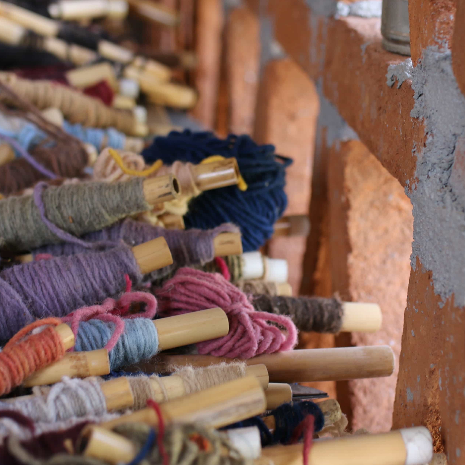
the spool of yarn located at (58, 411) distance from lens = 701 mm
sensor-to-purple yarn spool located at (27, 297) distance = 809 mm
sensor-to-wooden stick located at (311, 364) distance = 802 mm
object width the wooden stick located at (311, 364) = 21 mm
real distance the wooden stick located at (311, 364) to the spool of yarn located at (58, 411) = 182 mm
